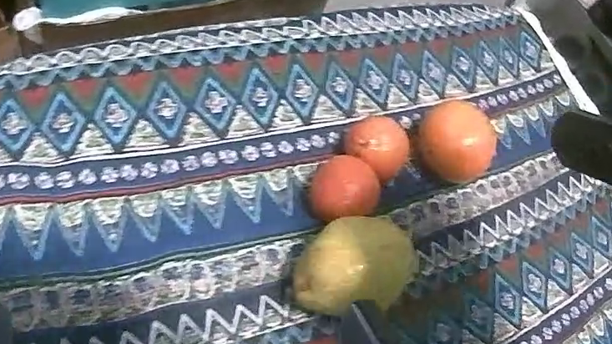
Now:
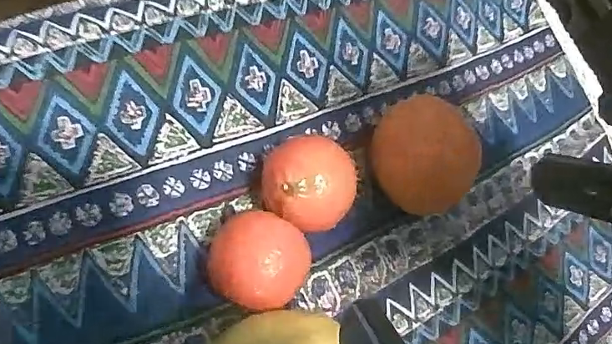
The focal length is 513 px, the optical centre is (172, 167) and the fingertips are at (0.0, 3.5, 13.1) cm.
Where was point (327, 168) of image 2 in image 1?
[394, 134]
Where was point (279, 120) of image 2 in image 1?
[354, 114]
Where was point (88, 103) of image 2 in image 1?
[231, 85]
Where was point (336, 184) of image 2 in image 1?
[396, 146]
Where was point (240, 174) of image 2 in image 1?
[329, 145]
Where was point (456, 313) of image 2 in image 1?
[484, 260]
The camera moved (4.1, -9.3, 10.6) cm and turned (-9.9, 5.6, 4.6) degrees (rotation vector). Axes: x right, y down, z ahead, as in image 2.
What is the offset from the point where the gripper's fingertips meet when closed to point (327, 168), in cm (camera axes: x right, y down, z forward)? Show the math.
Same point in image 1: (394, 134)
Lens distortion: large, but it mostly cancels out here
Without the rotation = (394, 134) rotated by (9.9, -5.6, -4.6) degrees = (335, 30)
Disparity in y = 30 − 168 = -138 px
Pixels from centre = 30 − 167 = -137 px
Depth = (focal length × move down − pixels from centre × move ahead) ÷ disparity = (513 × (-9.3) − (-137) × 10.6) ÷ (-138) = (-4770.9 − (-1452.2)) ÷ (-138) = -3318.7 ÷ (-138) = 24.0 cm
Right of the camera ≈ 7.5 cm
Down from the camera ≈ 0.0 cm
Offset = (right, down, depth) − fingertips = (7.5, 0.0, 24.0) − (0.0, 3.5, 13.1) = (7.5, -3.5, 10.9) cm
Would the fingertips close on that exact spot? no
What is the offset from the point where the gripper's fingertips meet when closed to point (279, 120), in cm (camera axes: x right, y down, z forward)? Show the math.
Same point in image 1: (354, 114)
Lens distortion: small
Without the rotation = (354, 114) rotated by (9.9, -5.6, -4.6) degrees = (296, 12)
Disparity in y = 12 − 120 = -108 px
Pixels from centre = 12 − 167 = -155 px
Depth = (focal length × move down − pixels from centre × move ahead) ÷ disparity = (513 × (-9.3) − (-155) × 10.6) ÷ (-108) = (-4770.9 − (-1643)) ÷ (-108) = -3127.9 ÷ (-108) = 29.0 cm
Right of the camera = (x − centre x) × depth ÷ focal length = (279 − 172) × 29.0 ÷ 513 = 6.0 cm
Down from the camera = (y − centre y) × depth ÷ focal length = (120 − 167) × 29.0 ÷ 513 = -2.7 cm
Offset = (right, down, depth) − fingertips = (6.0, -2.7, 29.0) − (0.0, 3.5, 13.1) = (6.0, -6.2, 15.9) cm
Would the fingertips close on that exact spot? no
